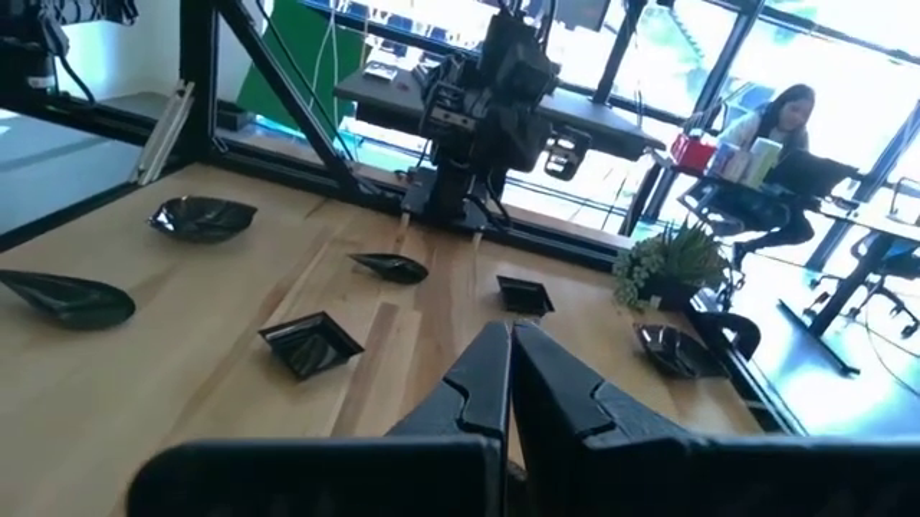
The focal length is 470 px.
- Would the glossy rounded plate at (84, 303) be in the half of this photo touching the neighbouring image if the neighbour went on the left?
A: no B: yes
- B
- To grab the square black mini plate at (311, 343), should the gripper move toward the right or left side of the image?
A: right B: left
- B
